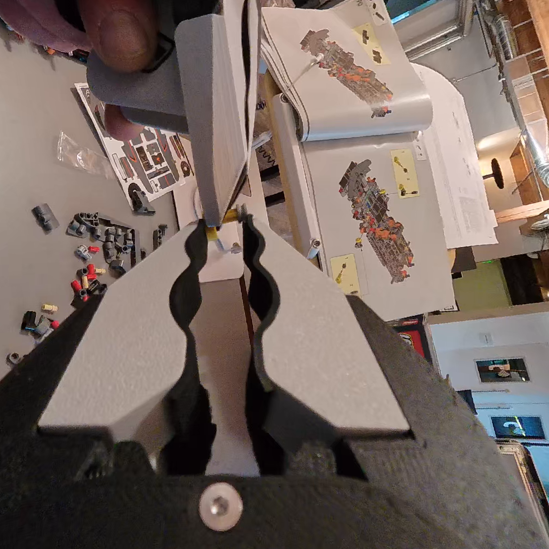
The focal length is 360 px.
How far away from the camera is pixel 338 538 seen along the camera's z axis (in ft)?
0.164

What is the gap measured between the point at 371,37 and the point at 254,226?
54.3cm

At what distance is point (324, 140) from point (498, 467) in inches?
18.09

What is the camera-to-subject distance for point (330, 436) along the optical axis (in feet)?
0.219

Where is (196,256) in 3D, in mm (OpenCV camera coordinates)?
(-25, -6, 110)

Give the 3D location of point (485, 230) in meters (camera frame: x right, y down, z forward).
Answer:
(0.335, -0.077, 0.638)

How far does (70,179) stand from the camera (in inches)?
13.35

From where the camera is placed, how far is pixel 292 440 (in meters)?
0.075

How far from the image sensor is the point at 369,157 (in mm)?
494

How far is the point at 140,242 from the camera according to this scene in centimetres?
41.8

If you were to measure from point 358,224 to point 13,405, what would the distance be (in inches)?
18.14

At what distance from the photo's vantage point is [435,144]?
1.826ft

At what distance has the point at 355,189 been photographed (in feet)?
1.591

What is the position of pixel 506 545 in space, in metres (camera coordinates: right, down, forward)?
(0.031, 0.036, 0.057)

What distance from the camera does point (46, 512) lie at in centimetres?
4.6
